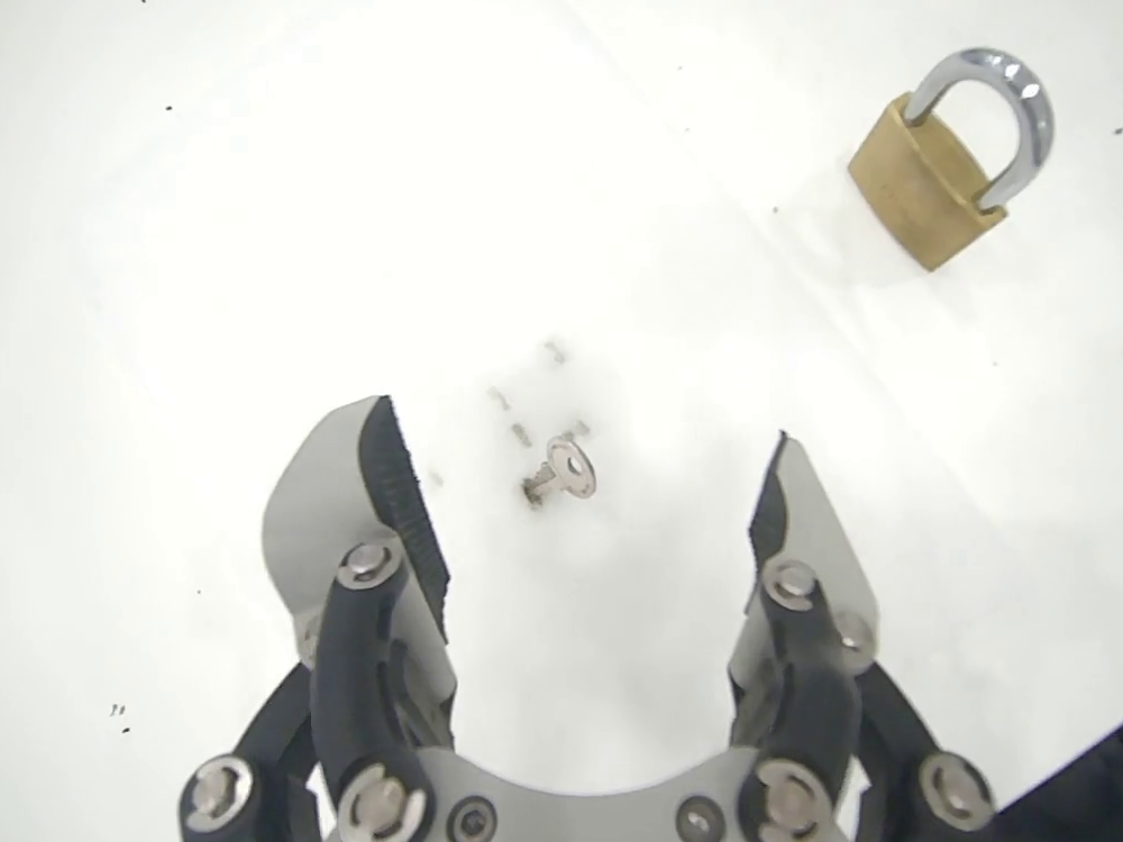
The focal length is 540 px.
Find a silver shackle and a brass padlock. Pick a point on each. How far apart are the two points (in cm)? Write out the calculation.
Silver shackle: at (989, 67), depth: about 11.3 cm
Brass padlock: at (925, 186), depth: about 14.9 cm
Difference across the image: about 1.2 cm
Depth difference = 14.9 - 11.3 = 3.6 cm
Total distance = sqrt(difference across the image^2 + depth difference^2) = sqrt(1.2^2 + 3.6^2) = 3.8 cm
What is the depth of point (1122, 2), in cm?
17.4
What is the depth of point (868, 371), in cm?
17.0
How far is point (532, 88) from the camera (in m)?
0.185
